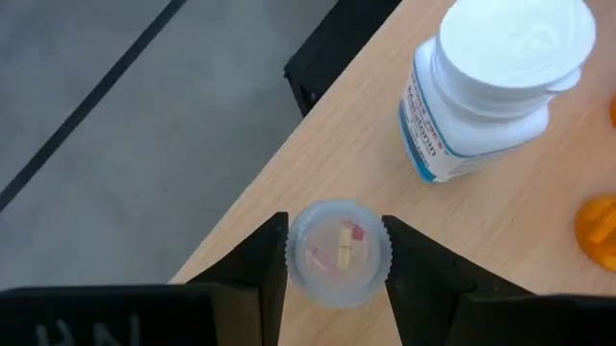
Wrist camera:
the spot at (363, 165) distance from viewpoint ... 17.0 cm
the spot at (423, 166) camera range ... 15.3 cm
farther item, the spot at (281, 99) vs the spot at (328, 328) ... the spot at (281, 99)
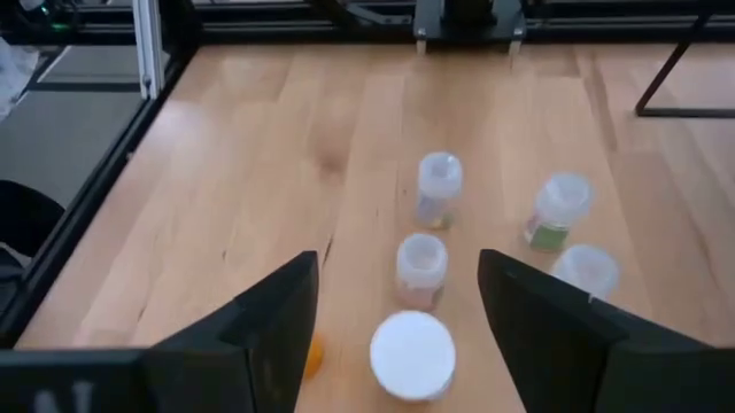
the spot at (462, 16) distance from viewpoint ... 42.8 cm
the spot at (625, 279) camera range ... 27.3 cm
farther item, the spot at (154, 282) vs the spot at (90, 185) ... the spot at (90, 185)
